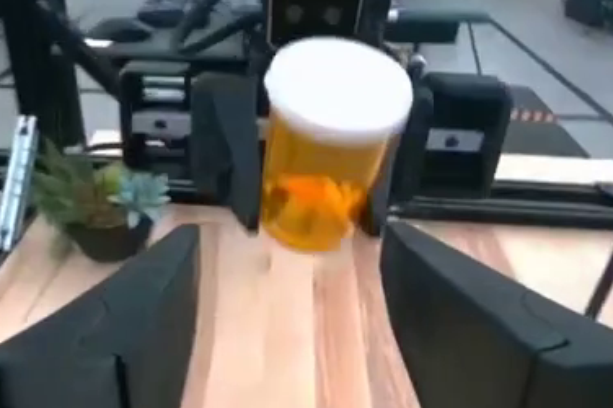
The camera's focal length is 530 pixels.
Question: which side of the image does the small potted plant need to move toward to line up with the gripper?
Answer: right

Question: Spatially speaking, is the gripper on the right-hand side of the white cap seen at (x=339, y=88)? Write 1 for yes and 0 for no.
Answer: 0

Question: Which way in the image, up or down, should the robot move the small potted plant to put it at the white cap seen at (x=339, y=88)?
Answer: up

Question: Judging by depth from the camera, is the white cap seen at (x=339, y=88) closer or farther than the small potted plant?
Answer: closer

